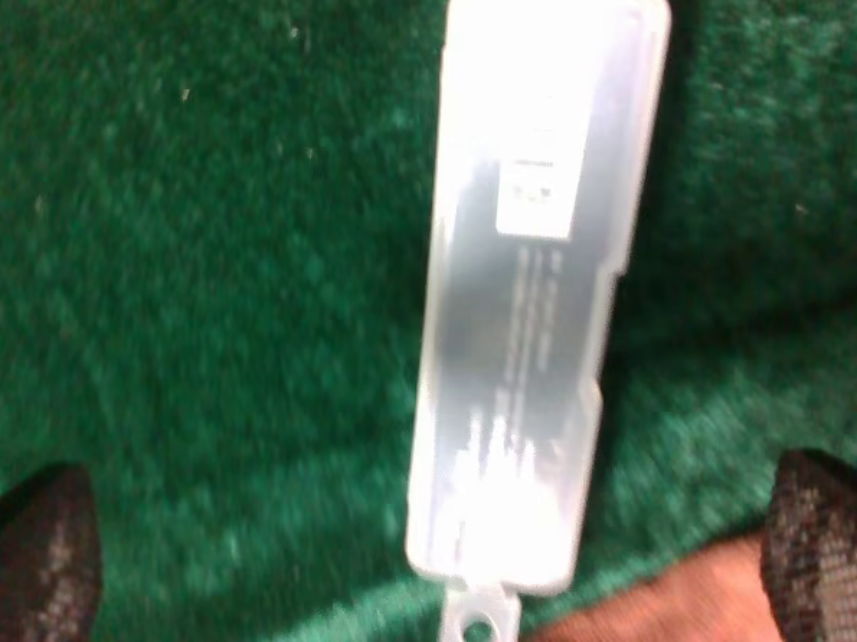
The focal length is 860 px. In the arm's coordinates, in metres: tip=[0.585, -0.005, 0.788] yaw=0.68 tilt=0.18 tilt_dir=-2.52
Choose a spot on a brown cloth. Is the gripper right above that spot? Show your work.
Brown cloth: at (654, 608)
Spot straight below the gripper: (463, 359)
Gap right in the image ≈ 0.043 m
Gap up in the image ≈ -0.061 m
Image right, in the arm's axes = (cos(yaw), sin(yaw)) = (cos(0.68), sin(0.68)) = (0.778, 0.629)
Image up, in the arm's axes = (-sin(yaw), cos(yaw)) = (-0.629, 0.778)
Move = gap right × image right + gap up × image up = 0.043 × (0.778, 0.629) + (-0.061) × (-0.629, 0.778) = (0.072, -0.020) m
New position = tip + move = (0.585, -0.005) + (0.072, -0.020) = (0.657, -0.025) m
Distance to move = √(0.072² + (-0.020)²) = 0.075 m
Lined up (within 0.02 m)? 0.075 ≥ 0.02, so no
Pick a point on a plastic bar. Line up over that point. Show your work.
Plastic bar: at (539, 268)
Spot straight below the gripper: (463, 359)
Gap right in the image ≈ 0.014 m
Gap up in the image ≈ 0.020 m
Image right, in the arm's axes = (cos(yaw), sin(yaw)) = (cos(0.68), sin(0.68)) = (0.778, 0.629)
Image up, in the arm's axes = (-sin(yaw), cos(yaw)) = (-0.629, 0.778)
Move = gap right × image right + gap up × image up = 0.014 × (0.778, 0.629) + 0.020 × (-0.629, 0.778) = (-0.002, 0.024) m
New position = tip + move = (0.585, -0.005) + (-0.002, 0.024) = (0.583, 0.019) m
Distance to move = √((-0.002)² + 0.024²) = 0.024 m
Lined up to begin with (within 0.02 m)? 0.024 ≥ 0.02, so no
